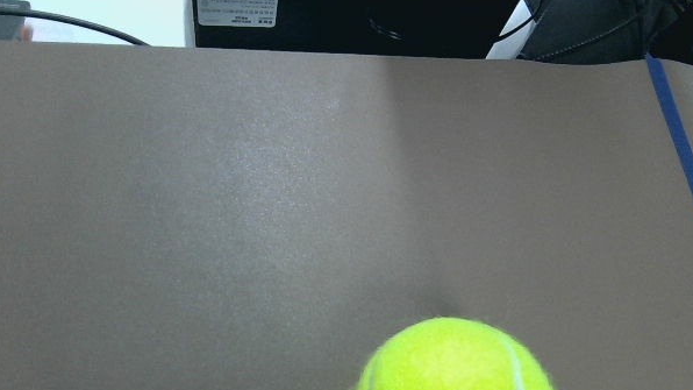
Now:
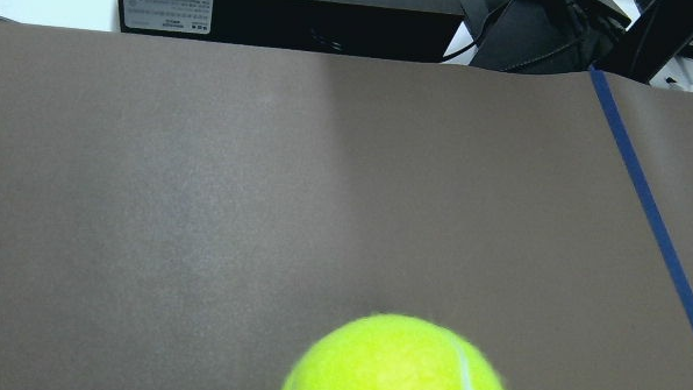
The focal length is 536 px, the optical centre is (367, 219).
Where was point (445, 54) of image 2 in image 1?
[501, 34]
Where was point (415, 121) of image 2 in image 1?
[471, 119]
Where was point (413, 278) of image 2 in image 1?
[468, 272]
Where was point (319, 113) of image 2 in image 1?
[382, 115]
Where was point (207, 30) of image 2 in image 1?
[272, 24]
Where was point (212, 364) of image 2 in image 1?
[297, 350]
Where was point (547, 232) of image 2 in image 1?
[595, 225]
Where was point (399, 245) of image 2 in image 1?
[456, 241]
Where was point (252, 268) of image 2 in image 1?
[327, 265]
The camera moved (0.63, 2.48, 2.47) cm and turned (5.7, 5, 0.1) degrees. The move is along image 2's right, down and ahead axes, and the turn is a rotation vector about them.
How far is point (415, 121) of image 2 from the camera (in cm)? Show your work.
Match in image 1: (471, 119)
Lens distortion: small
Without the rotation = (471, 119) rotated by (-5.7, -5, -0.1) degrees = (422, 174)
Disparity in y = 174 - 121 = 53 px
Pixels from centre = 174 - 219 = -45 px
Depth = (focal length · move down - pixels from centre · move ahead) / disparity = (536 · 2.48 - (-45) · 2.47) / 53 = (1329.28 - (-111.15)) / 53 = 1440.43 / 53 = 27.2 cm
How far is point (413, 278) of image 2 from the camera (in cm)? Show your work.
Match in image 1: (468, 272)
Lens distortion: small
Without the rotation = (468, 272) rotated by (-5.7, -5, -0.1) degrees = (421, 325)
Disparity in y = 325 - 278 = 47 px
Pixels from centre = 325 - 219 = 106 px
Depth = (focal length · move down - pixels from centre · move ahead) / disparity = (536 · 2.48 - 106 · 2.47) / 47 = (1329.28 - 261.82) / 47 = 1067.46 / 47 = 22.7 cm
